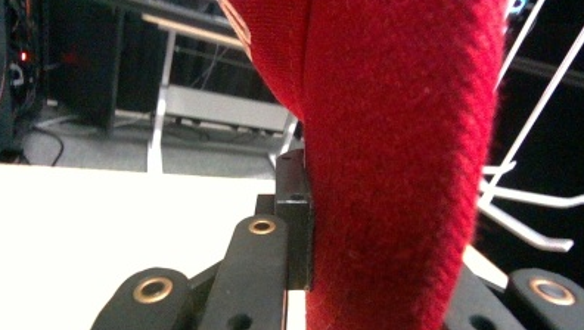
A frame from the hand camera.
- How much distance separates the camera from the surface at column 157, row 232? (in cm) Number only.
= 38.2
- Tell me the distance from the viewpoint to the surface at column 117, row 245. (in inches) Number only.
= 13.6
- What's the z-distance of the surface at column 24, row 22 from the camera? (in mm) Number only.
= 1322
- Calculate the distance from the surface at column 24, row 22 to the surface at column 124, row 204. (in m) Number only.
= 1.447
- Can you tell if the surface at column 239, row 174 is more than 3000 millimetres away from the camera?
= No.
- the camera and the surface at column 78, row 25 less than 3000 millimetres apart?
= Yes.
